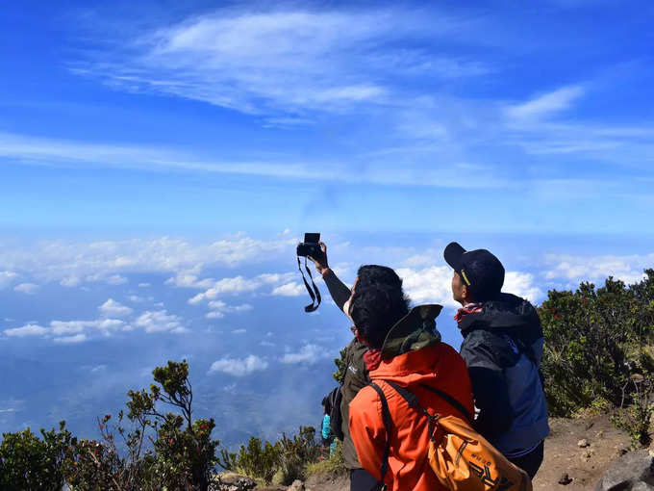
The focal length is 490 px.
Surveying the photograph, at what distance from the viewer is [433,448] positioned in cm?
222

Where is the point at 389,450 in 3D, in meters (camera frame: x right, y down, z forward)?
(0.29, 0.94, 2.29)

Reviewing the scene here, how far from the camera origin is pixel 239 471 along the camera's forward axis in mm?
7938

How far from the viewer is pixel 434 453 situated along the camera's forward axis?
2213 millimetres

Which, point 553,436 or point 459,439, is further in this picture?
point 553,436

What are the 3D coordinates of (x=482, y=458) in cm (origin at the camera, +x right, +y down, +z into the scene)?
(68, 93, 217)

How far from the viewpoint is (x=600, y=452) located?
6.36 metres

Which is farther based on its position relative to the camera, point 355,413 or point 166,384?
point 166,384

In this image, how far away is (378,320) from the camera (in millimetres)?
2424

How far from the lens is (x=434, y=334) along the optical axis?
235cm

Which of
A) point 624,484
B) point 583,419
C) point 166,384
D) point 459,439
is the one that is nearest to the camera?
point 459,439

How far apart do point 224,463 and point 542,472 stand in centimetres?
484

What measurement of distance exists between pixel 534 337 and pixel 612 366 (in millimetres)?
5977

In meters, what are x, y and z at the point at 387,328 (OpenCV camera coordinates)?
(0.29, 0.41, 2.43)

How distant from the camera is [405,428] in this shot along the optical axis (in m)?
2.24

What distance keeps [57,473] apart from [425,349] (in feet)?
16.3

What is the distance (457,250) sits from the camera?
10.7 feet

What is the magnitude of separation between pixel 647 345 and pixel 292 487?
269 inches

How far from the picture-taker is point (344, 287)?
3580 mm

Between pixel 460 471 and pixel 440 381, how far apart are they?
1.25 ft

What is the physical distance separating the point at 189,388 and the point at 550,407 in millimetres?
5613

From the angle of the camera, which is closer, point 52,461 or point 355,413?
point 355,413

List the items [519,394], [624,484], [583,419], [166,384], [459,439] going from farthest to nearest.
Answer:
[583,419]
[166,384]
[624,484]
[519,394]
[459,439]
